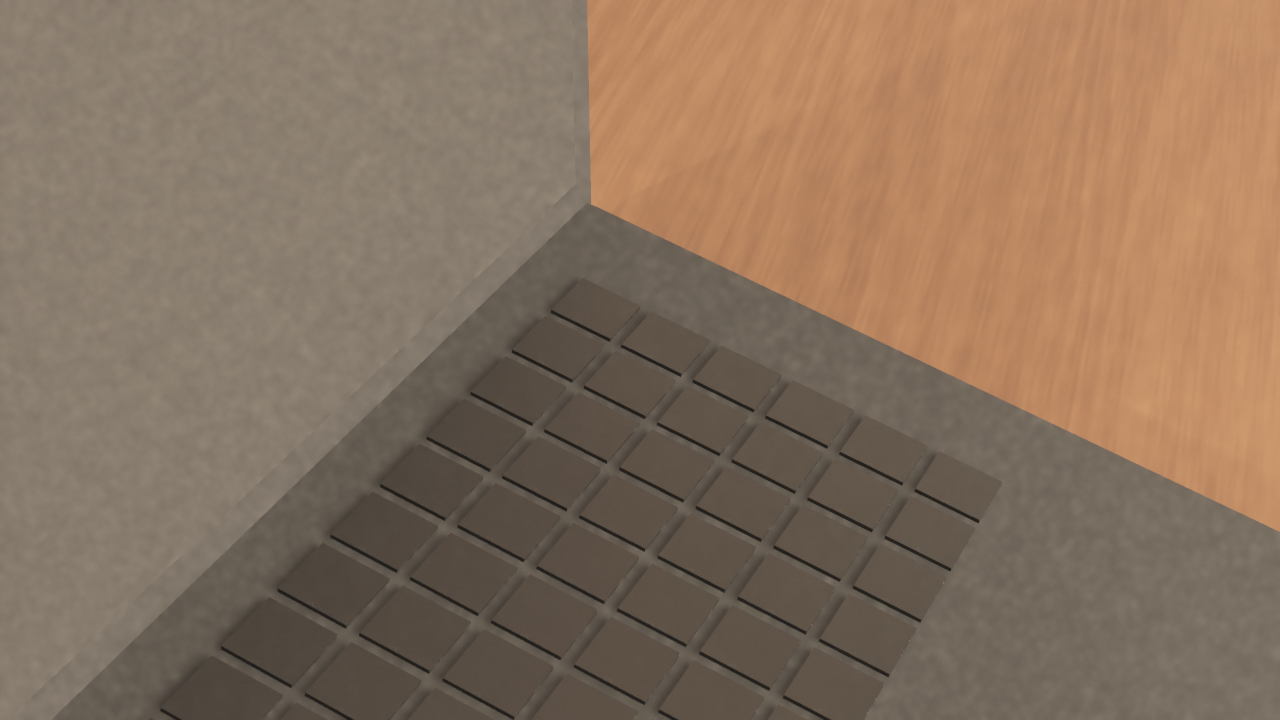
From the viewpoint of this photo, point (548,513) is 18.0 in away.
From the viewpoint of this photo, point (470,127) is 18.9 in away.
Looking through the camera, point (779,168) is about 23.7 in away.
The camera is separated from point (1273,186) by 25.6 in.
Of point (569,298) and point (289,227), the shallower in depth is point (289,227).
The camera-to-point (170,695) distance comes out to 15.8 in.
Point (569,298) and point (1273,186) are 9.8 in apart.
